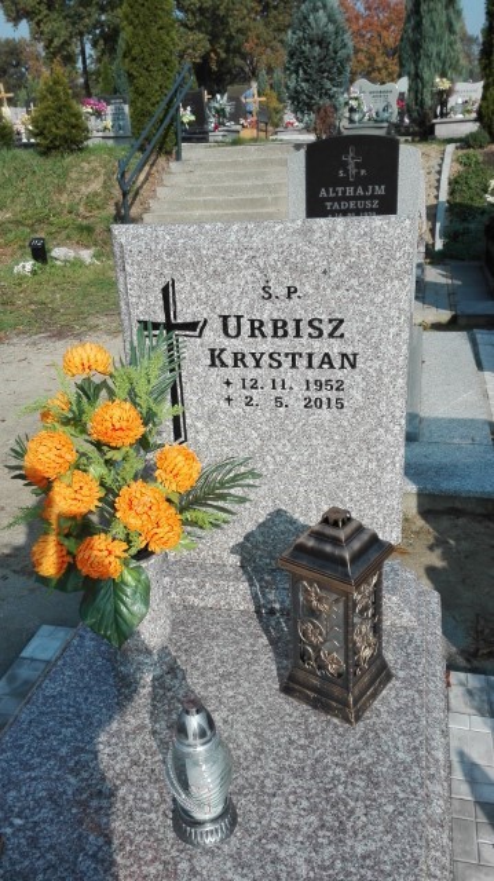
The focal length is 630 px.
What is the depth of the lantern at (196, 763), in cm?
100.2
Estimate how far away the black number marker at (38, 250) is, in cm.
615.0
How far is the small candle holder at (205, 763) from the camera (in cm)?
100.2
